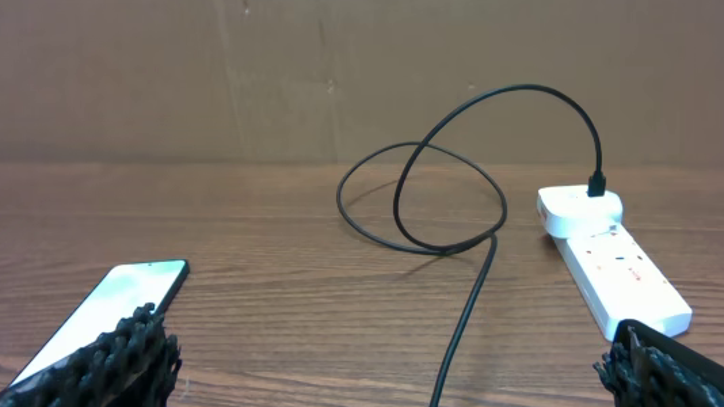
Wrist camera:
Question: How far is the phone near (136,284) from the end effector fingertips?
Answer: 39.2 cm.

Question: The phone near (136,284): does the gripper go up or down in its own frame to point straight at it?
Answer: Down.

